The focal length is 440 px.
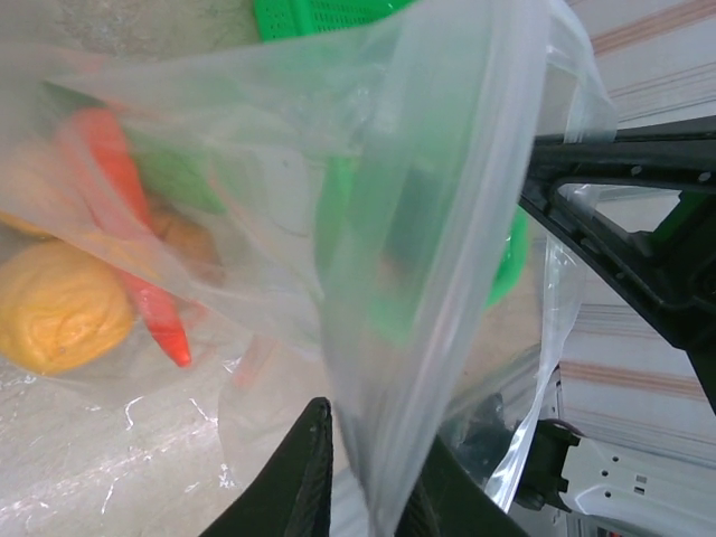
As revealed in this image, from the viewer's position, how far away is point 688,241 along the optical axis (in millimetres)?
131

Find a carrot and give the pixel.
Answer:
(134, 224)

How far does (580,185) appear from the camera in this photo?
0.436 feet

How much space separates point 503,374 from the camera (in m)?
0.651

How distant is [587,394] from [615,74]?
51.9 cm

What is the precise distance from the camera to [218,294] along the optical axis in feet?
1.144

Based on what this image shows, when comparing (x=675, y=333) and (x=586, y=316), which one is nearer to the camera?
(x=675, y=333)

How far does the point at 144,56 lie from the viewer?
1.034 feet

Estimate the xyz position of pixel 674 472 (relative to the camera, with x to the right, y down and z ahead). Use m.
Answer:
(0.297, 0.192, 0.400)

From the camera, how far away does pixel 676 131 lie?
12.0 centimetres

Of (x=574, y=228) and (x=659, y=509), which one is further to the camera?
(x=659, y=509)

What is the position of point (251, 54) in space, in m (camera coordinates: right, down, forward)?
(-0.087, -0.180, 0.369)

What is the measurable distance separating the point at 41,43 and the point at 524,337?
0.678 meters

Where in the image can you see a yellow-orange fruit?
(56, 308)

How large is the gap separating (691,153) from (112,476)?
0.359 metres

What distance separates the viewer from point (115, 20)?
0.302 meters

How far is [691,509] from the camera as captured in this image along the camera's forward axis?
1.233ft

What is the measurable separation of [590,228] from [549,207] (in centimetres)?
1.3

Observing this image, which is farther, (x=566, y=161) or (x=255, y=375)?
(x=255, y=375)
